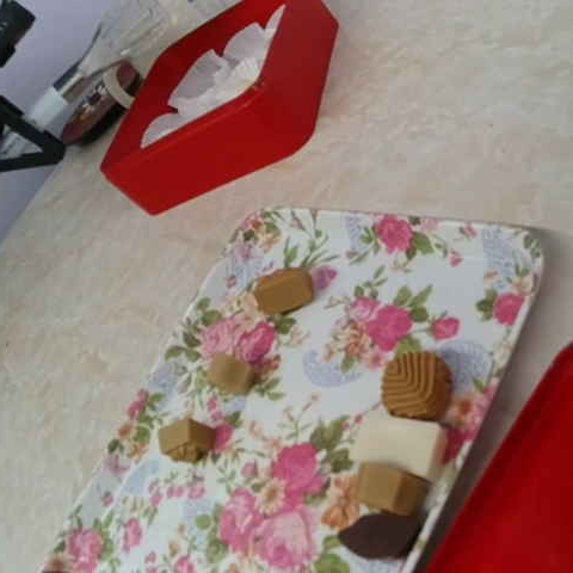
I'm curious how wide the tan square at (228, 375) is. Reply in plain English.
About 23 mm across.
What is the distance between the camera and the tan square at (228, 375)? Reply in plain English.
304 mm, roughly.
The chocolate at (417, 382) or the red box at (266, 124): which one is farther away from the camera? Reply in plain English.
That would be the red box.
Along the viewing direction, how far away is the white block at (404, 444)? Reply in plain English.
Estimated at 230 mm.
Looking at the picture, what's the actual width of the white block at (404, 444)? Reply in plain English.
Best guess: 19 mm.
